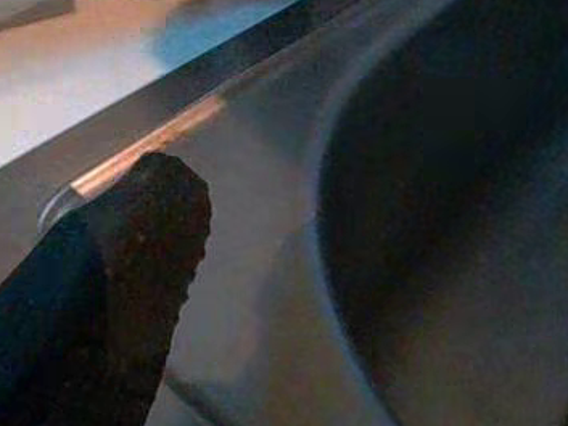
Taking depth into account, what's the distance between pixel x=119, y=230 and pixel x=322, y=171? Estimated: 9.2 centimeters.
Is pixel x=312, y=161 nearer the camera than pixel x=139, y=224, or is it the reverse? Pretty sure it's pixel x=139, y=224.
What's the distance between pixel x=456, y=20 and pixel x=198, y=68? They're about 10.0 centimeters apart.
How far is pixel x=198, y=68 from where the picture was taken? 18.5 centimeters, roughly.
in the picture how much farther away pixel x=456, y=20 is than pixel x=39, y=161 Pixel x=456, y=20 sits 6.1 centimeters further back.
